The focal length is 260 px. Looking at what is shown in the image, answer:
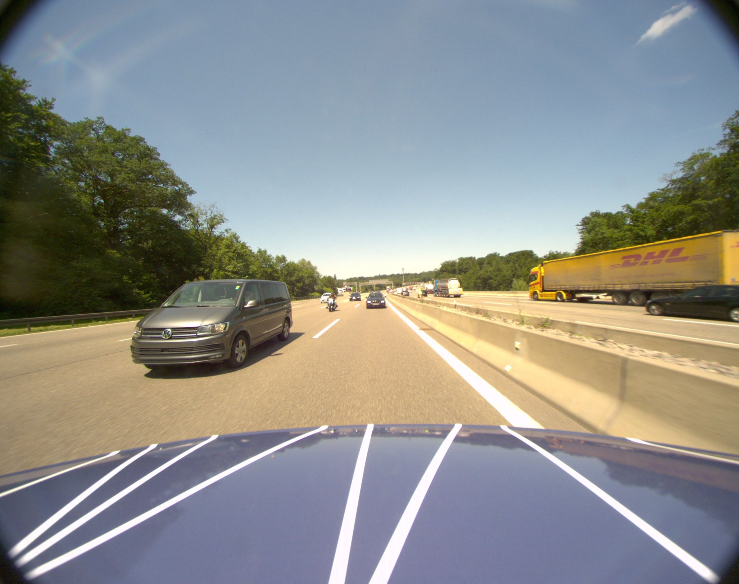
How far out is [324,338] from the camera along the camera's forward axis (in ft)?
30.8

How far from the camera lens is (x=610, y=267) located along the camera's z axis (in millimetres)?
18956

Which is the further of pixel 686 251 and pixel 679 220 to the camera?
pixel 679 220

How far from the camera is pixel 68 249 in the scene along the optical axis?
2492 centimetres

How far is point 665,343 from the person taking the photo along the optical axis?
7113 millimetres

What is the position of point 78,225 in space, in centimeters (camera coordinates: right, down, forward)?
(-2860, -677, 2540)

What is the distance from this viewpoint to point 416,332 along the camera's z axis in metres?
9.98

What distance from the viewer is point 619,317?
1280cm

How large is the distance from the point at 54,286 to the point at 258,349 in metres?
30.3

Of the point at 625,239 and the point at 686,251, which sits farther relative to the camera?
the point at 625,239

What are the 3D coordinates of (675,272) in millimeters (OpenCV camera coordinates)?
(17331, -1278, 14760)

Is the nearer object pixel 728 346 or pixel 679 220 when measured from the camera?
pixel 728 346

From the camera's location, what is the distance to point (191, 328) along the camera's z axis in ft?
16.1

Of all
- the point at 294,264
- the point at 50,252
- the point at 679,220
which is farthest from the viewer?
the point at 294,264

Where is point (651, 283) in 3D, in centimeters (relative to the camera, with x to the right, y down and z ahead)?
(1738, -71, 1608)

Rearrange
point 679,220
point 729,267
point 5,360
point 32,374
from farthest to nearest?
point 679,220 > point 729,267 > point 5,360 > point 32,374

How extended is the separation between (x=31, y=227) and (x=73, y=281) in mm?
4869

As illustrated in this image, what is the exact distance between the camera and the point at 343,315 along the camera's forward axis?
58.8ft

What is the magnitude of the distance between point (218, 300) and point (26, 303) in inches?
1248

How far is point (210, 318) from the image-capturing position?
5272 mm

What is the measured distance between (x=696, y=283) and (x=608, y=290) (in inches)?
211

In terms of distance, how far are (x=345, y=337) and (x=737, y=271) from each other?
1857 cm

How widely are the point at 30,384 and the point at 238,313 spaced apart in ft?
13.6
